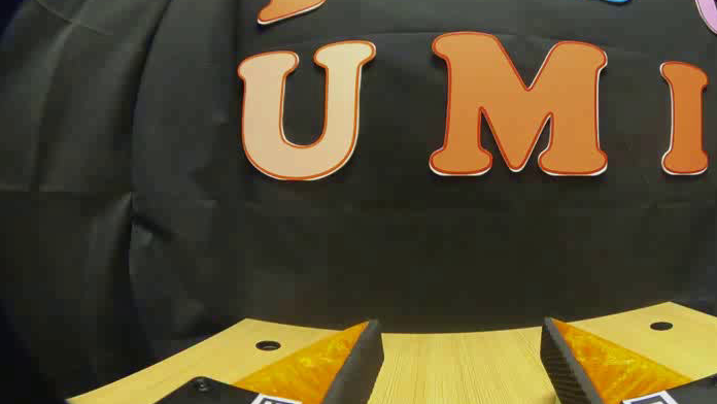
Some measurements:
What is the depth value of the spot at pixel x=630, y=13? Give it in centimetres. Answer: 43 centimetres
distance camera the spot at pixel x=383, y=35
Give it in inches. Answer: 23 inches
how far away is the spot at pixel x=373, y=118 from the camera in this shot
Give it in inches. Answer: 24 inches
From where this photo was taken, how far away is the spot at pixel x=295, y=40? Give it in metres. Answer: 0.64 metres
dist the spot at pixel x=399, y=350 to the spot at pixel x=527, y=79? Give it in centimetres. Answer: 63 centimetres
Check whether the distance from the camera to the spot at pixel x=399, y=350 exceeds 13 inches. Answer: yes
